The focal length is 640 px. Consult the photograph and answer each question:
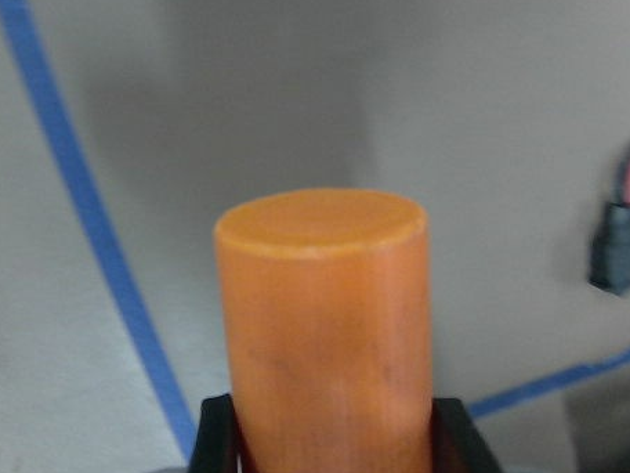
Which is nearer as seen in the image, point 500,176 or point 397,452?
point 397,452

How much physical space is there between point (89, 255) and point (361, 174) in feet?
0.357

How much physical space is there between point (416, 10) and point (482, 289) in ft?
0.396

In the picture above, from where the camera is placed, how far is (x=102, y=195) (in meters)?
0.233

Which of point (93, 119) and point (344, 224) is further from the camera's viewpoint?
point (93, 119)

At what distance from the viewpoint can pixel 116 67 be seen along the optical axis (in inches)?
8.56

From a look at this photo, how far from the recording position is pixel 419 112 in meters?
0.247

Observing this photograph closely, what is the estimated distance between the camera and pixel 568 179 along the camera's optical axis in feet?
0.888

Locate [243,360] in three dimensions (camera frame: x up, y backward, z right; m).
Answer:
(-0.026, -0.136, -0.015)

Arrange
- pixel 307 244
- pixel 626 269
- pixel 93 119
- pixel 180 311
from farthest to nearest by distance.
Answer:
pixel 626 269 > pixel 180 311 > pixel 93 119 > pixel 307 244

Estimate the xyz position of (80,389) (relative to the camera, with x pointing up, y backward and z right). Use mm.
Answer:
(-62, -259, -95)

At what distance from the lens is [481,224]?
27.0cm

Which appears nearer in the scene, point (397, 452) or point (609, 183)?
point (397, 452)

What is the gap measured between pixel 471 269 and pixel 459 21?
0.102 metres

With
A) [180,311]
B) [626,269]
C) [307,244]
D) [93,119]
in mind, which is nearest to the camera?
[307,244]

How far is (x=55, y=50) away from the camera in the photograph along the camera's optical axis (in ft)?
0.694

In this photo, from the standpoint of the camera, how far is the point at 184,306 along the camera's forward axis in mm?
255

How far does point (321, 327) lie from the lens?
12.5cm

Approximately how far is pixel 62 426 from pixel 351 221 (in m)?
0.189

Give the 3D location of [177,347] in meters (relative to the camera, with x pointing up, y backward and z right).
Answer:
(-0.045, -0.261, -0.056)

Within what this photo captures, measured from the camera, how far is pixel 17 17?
205mm

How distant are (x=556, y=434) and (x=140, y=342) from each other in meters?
0.199

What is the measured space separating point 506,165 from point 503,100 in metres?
0.027
